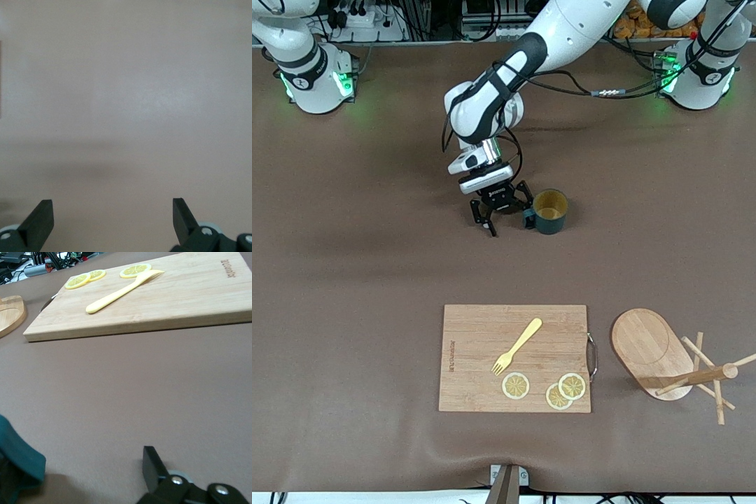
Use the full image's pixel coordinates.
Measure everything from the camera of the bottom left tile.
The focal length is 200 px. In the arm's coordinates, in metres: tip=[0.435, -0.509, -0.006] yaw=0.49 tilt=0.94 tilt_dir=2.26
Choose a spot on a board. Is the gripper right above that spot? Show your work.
Board: pixel (174, 293)
Where the gripper would land: (85, 458)
Gap right in the image: about 0.131 m
Gap up in the image: about 0.214 m
Image right, in the arm's axes = (cos(yaw), sin(yaw)) = (cos(0.49), sin(0.49)) = (0.882, 0.471)
Image up, in the arm's axes = (-sin(yaw), cos(yaw)) = (-0.471, 0.882)
Move = gap right * image right + gap up * image up = 0.131 * (0.882, 0.471) + 0.214 * (-0.471, 0.882) = (0.015, 0.250) m
New position = tip + move = (0.435, -0.509) + (0.015, 0.250) = (0.450, -0.259) m
Length of the move = sqrt(0.015^2 + 0.250^2) = 0.250 m
Lined up (within 0.02 m)? 0.250 >= 0.02, so no
